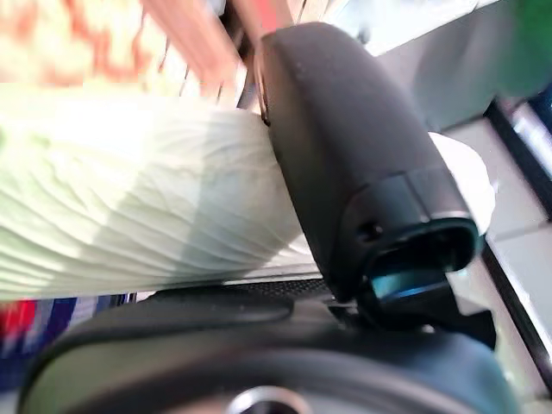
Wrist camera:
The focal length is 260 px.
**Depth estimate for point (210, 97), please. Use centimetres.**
Somewhere near 70.3 cm.

